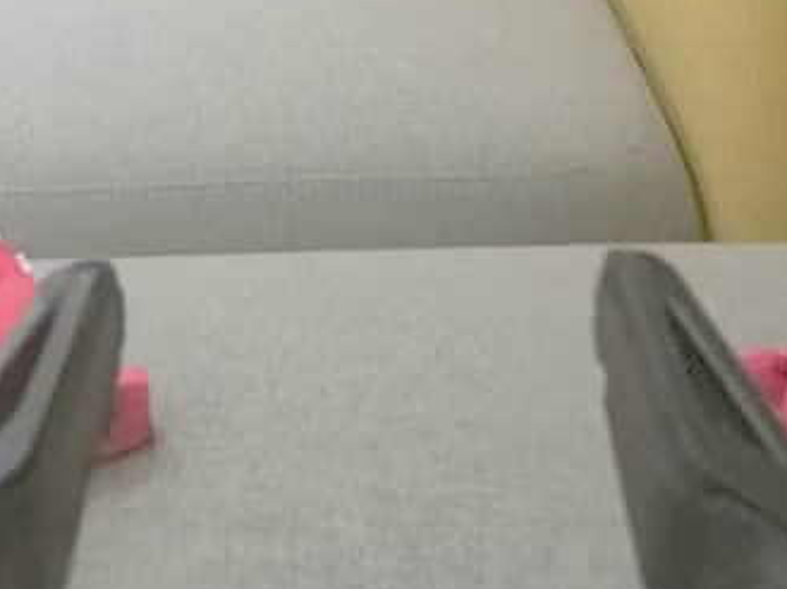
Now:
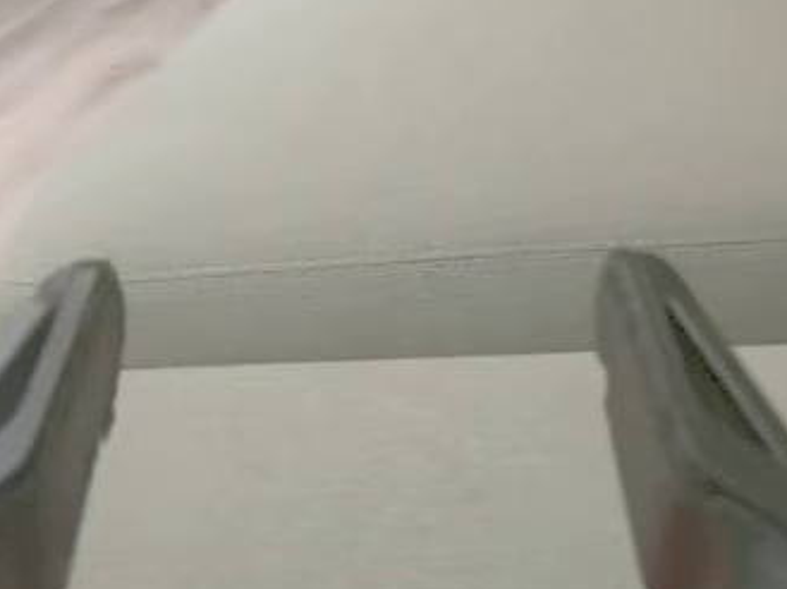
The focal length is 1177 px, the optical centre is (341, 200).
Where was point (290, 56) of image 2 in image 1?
[75, 8]
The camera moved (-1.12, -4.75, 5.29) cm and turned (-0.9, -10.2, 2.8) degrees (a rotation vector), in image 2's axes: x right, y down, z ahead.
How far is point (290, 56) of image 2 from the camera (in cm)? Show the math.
Match in image 1: (75, 8)
Lens distortion: small
Corrected for the turn = (75, 8) rotated by (0.9, 10.2, -2.8) degrees = (279, 2)
Shift in y = 2 − 56 = -54 px
Pixels from centre = 2 − 200 = -198 px
Depth = (focal length × move down − pixels from centre × move ahead) ÷ shift = (1177 × (-4.75) − (-198) × 5.29) ÷ (-54) = (-5590.75 − (-1047.42)) ÷ (-54) = -4543.33 ÷ (-54) = 84.1 cm
